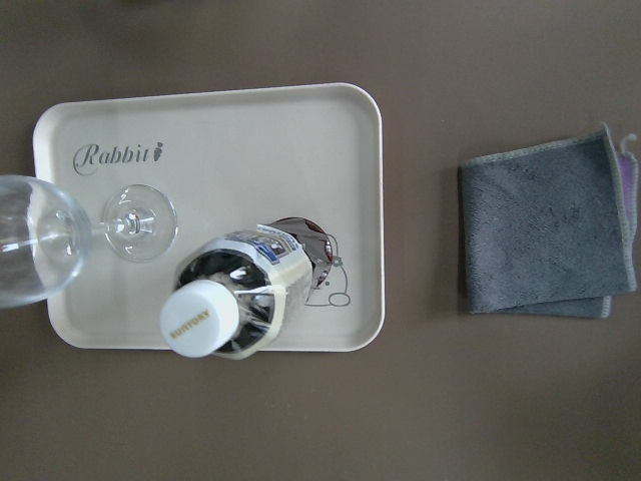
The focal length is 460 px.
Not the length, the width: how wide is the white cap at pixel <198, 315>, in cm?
About 3.6 cm, judging by the image.
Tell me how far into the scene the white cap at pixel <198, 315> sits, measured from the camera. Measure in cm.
It's roughly 20.6 cm from the lens.
